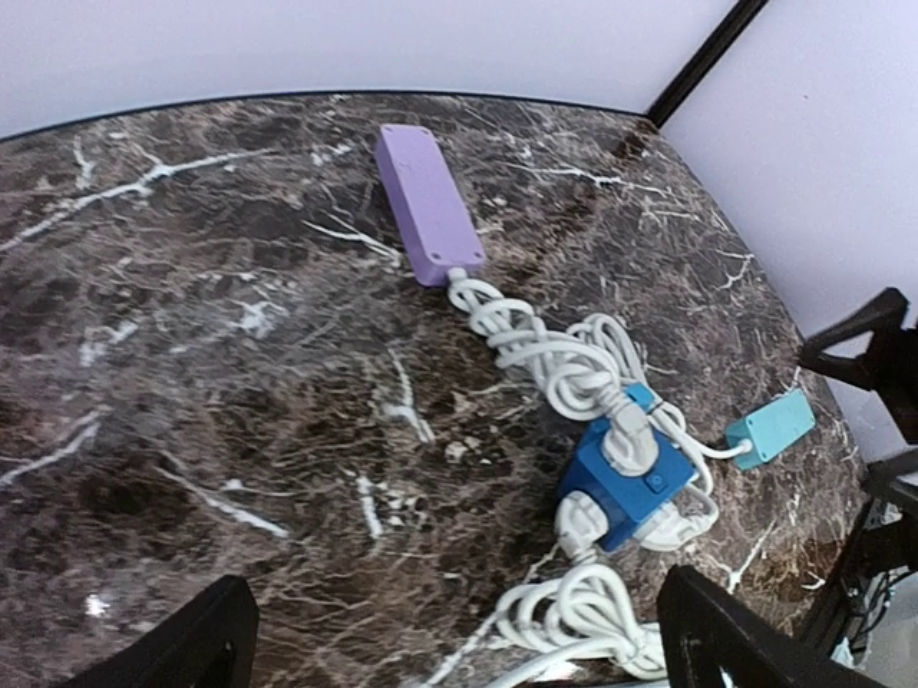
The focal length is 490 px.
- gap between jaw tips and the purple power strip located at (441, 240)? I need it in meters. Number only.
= 0.304
